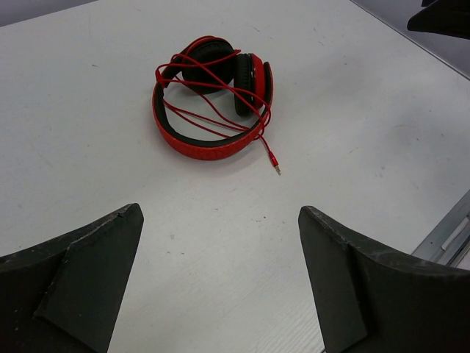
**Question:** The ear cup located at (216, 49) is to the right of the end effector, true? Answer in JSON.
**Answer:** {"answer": false}

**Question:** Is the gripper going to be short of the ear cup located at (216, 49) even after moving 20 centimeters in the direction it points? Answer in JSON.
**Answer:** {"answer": true}

